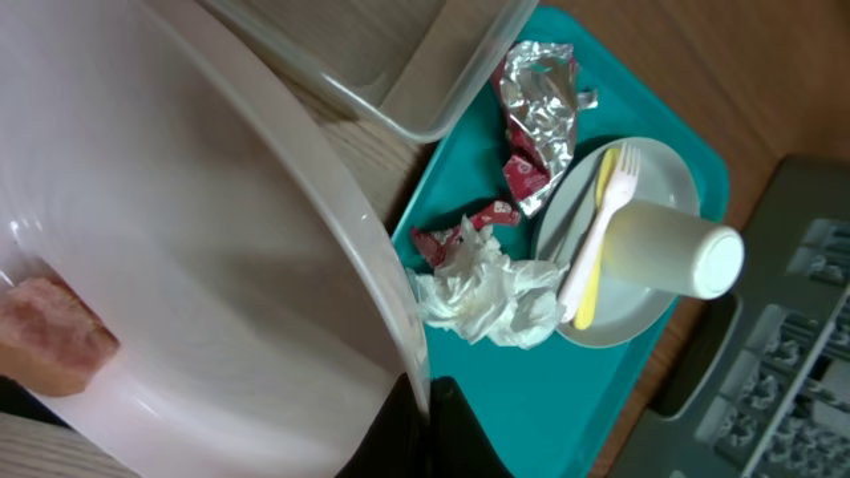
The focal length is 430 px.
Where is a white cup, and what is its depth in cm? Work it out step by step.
Pixel: (674, 252)
Edge pixels: (663, 289), (683, 212)
Span in pixels = sqrt((683 - 663)^2 + (289 - 212)^2) = 80 px
Actual span ≈ 6.3 cm
Distance = focal length * actual span / span in pixels = 430 * 6.3 / 80 = 33.9 cm
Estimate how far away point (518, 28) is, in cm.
20.3
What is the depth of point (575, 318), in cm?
37.9
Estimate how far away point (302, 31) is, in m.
0.26
